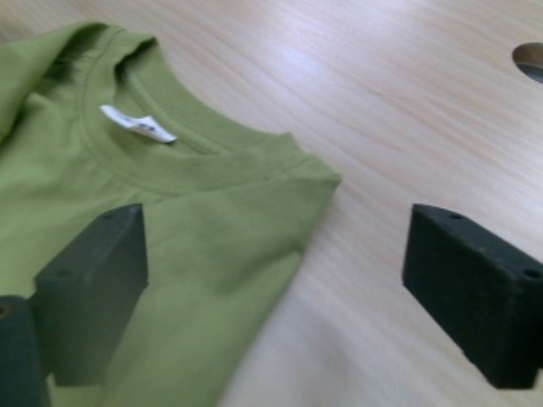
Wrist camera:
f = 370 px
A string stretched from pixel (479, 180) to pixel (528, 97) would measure 3.3 inches.
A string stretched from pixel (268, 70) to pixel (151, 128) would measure 3.4 inches.
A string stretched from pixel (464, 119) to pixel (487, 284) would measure 6.7 inches.
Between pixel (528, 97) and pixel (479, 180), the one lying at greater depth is pixel (528, 97).
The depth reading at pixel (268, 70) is 9.1 inches.
